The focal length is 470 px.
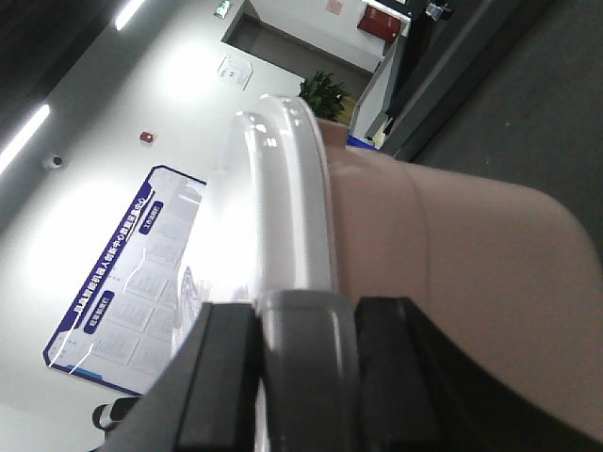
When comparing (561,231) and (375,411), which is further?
(561,231)

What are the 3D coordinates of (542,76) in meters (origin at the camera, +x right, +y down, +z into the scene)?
(0.318, -0.175, 0.621)

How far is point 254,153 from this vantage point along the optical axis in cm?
14.2

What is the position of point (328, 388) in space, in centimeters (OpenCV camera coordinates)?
(0.6, 3.6, 9.4)

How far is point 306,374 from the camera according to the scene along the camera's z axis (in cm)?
9.6

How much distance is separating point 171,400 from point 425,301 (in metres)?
0.092

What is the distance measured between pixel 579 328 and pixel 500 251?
0.123 feet

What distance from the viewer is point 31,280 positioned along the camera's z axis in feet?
8.251

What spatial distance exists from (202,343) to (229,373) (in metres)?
0.012

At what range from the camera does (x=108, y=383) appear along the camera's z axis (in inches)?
94.88

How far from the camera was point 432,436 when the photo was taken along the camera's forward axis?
0.069 metres

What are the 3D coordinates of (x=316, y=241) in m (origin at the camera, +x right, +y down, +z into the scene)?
(0.004, 0.008, 0.122)

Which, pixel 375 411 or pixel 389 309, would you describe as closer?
pixel 375 411

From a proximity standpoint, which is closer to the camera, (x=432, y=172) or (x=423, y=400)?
(x=423, y=400)

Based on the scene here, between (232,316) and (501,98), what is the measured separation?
71.1 centimetres

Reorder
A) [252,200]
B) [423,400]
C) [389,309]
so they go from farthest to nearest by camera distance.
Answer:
[252,200] → [389,309] → [423,400]

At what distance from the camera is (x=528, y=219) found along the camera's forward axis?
17.7 centimetres

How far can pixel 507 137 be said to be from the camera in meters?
0.650

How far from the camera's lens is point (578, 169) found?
0.485m

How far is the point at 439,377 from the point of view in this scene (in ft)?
0.270

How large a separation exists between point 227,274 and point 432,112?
0.819 metres

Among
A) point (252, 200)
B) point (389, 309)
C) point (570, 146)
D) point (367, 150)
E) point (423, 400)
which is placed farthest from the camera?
point (570, 146)

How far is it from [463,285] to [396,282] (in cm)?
2.7
